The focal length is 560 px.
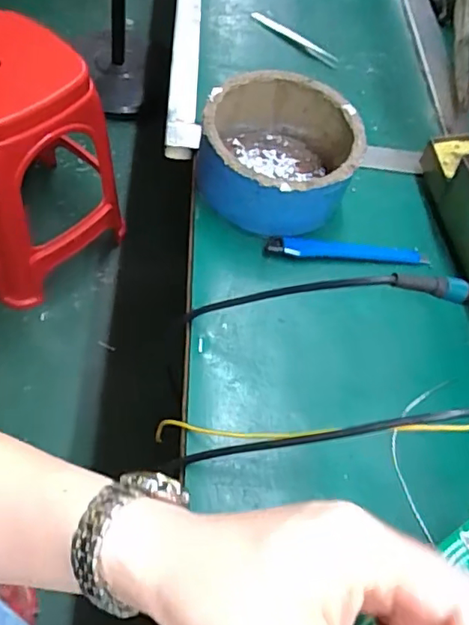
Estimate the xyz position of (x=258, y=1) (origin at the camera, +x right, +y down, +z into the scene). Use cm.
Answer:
(2.7, -34.6, 61.2)

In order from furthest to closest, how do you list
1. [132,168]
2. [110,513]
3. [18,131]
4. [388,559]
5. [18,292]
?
[132,168], [18,292], [18,131], [110,513], [388,559]

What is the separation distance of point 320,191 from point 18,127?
2.143ft

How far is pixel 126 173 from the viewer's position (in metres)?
1.44

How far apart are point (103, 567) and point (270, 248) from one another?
0.26 meters

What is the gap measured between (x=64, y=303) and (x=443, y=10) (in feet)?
2.95

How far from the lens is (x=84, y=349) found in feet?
4.05

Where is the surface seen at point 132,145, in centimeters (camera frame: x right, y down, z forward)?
(-27.9, -45.8, 150.7)

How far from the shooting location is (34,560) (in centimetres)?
24.7

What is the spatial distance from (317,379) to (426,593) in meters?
0.20

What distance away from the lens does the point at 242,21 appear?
59.1 centimetres

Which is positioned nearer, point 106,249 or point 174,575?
point 174,575

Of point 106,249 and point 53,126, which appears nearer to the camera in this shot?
point 53,126

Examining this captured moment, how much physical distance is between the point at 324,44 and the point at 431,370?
1.217 feet

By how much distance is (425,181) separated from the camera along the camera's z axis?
0.49 metres

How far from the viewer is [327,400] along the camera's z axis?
370 mm

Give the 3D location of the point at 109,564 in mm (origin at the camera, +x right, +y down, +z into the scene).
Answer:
(-49, 99, 218)

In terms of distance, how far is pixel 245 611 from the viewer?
0.19 metres

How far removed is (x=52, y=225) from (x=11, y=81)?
0.43 meters

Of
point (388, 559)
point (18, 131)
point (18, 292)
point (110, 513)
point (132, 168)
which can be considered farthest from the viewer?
point (132, 168)

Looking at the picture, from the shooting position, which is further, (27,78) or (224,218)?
(27,78)

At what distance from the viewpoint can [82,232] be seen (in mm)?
1188

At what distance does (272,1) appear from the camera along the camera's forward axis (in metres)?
0.60
